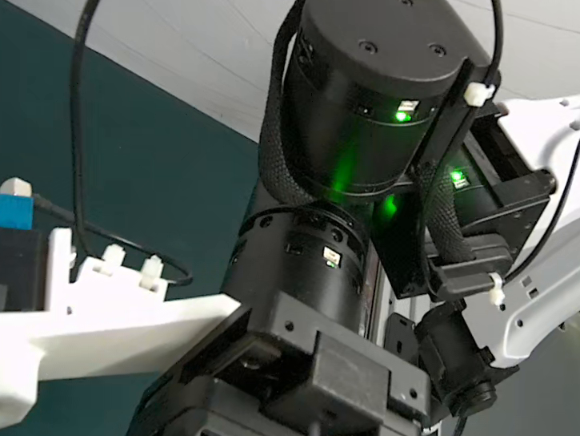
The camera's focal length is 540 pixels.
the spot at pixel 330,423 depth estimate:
163 mm
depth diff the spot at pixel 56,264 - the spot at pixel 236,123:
-627 mm
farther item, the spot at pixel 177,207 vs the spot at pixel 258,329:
The spot at pixel 177,207
